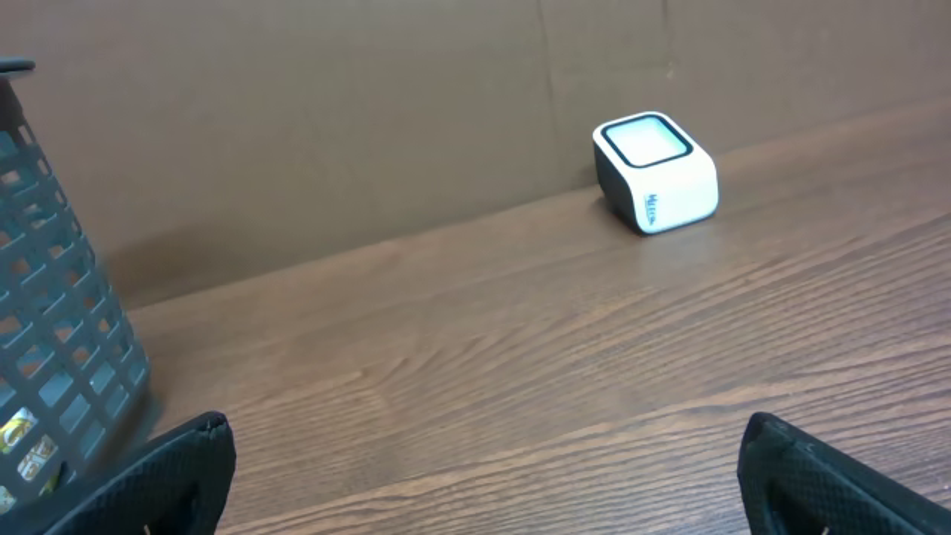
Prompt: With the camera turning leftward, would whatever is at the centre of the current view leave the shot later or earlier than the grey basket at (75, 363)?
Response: Earlier.

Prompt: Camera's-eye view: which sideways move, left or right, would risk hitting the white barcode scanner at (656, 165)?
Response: Right.

